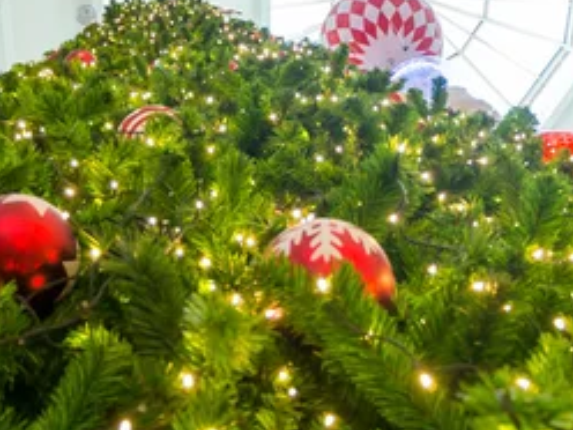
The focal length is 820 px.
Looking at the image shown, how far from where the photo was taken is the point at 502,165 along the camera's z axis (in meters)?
2.42

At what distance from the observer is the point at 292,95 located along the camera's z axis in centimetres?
345

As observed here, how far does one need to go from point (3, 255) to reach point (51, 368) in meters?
0.19

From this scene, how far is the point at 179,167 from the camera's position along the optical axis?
1.68 metres

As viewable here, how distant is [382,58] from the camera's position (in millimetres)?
7297

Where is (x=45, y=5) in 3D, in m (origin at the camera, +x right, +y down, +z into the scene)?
(-3.86, -3.35, 12.66)

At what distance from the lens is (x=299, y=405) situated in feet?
3.76

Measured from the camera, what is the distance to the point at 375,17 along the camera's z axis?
727 cm

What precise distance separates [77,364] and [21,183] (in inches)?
32.7

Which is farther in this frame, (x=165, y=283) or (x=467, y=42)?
(x=467, y=42)

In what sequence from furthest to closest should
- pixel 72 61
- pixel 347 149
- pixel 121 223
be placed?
pixel 72 61
pixel 347 149
pixel 121 223

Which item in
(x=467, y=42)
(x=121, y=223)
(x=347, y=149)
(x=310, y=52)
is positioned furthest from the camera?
(x=467, y=42)

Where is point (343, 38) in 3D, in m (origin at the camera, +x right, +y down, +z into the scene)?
(0.48, -1.55, 7.27)

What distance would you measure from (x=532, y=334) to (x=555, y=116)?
600 inches

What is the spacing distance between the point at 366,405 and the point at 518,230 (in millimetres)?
799

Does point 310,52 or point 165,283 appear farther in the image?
point 310,52

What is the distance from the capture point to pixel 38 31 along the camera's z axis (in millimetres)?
12711

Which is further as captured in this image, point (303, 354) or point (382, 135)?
point (382, 135)

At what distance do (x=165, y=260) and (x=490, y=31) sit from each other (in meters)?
15.4

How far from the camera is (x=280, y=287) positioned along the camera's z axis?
1057mm

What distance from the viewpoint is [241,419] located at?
1006 mm

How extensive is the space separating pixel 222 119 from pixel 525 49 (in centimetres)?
1398

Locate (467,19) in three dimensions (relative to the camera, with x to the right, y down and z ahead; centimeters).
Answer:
(328, -360, 1560)
